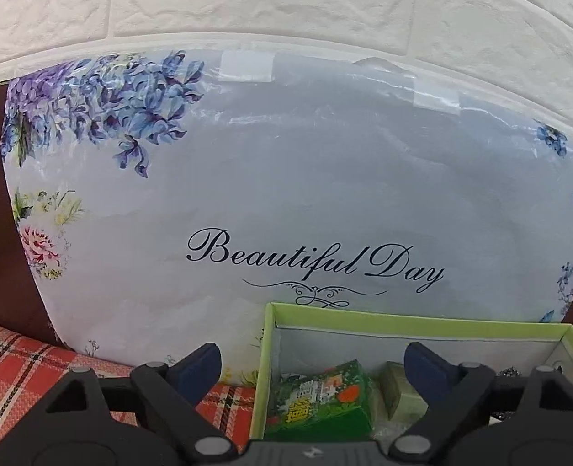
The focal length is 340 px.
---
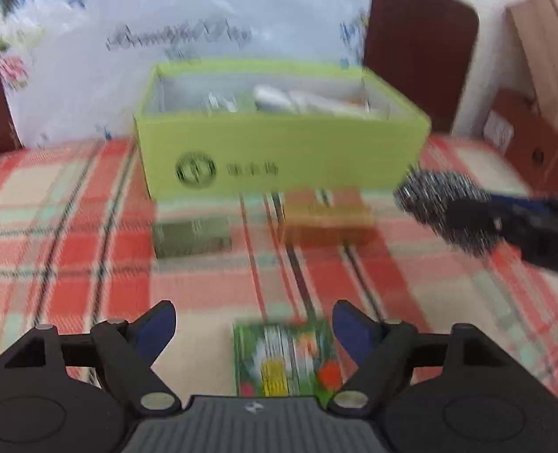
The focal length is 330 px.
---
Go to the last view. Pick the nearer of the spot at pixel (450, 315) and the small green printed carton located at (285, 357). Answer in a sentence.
Comparing the spot at pixel (450, 315) and the small green printed carton located at (285, 357), the smaller distance from the camera belongs to the small green printed carton located at (285, 357).

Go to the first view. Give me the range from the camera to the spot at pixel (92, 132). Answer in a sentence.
From where the picture was taken, the spot at pixel (92, 132) is about 184 mm away.

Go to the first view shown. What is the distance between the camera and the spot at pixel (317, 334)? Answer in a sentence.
The spot at pixel (317, 334) appears at a camera distance of 240 mm.

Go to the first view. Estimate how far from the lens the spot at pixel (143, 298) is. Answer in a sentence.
By my estimate, the spot at pixel (143, 298) is 241 mm from the camera.

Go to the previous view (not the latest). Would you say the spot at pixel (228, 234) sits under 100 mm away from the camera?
Nope

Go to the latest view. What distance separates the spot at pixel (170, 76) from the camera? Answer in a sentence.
Seen from the camera, the spot at pixel (170, 76) lies at a depth of 354 mm.

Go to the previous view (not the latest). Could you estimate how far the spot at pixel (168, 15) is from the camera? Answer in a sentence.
The range from the camera to the spot at pixel (168, 15) is 175 mm.

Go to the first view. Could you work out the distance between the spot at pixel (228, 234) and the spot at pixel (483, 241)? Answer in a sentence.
The Euclidean distance from the spot at pixel (228, 234) to the spot at pixel (483, 241) measures 171 mm.

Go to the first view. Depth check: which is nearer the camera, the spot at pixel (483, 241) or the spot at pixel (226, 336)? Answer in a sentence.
Measured from the camera, the closer of the spot at pixel (483, 241) and the spot at pixel (226, 336) is the spot at pixel (483, 241).

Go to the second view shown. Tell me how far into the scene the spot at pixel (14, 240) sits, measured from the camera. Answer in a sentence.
Looking through the camera, the spot at pixel (14, 240) is about 233 mm away.

